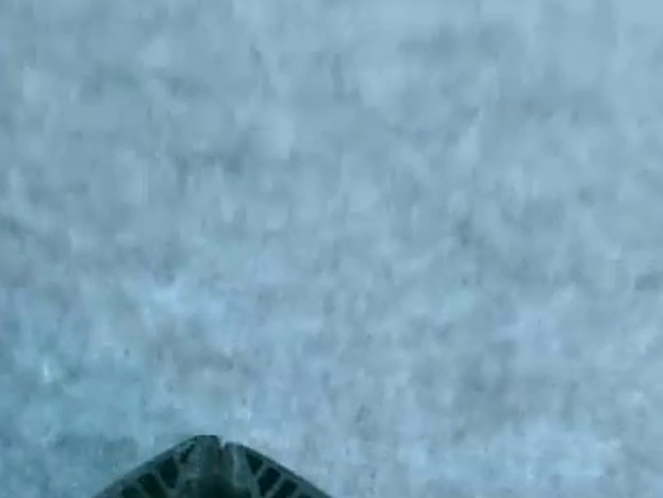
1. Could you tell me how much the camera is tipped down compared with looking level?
Around 67 deg
